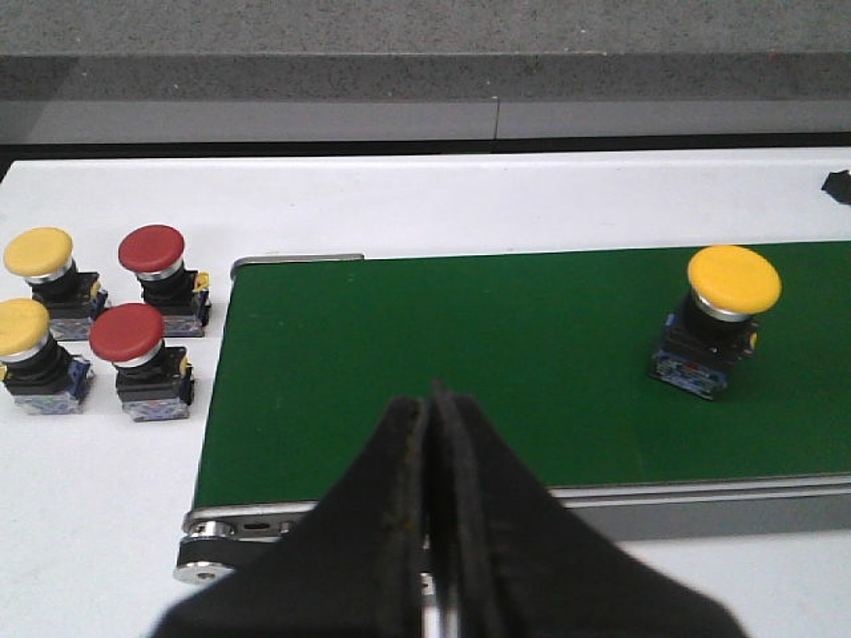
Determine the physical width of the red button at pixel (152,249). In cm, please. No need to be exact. 4cm
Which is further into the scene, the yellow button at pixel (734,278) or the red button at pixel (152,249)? the red button
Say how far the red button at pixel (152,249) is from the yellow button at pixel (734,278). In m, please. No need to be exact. 0.32m
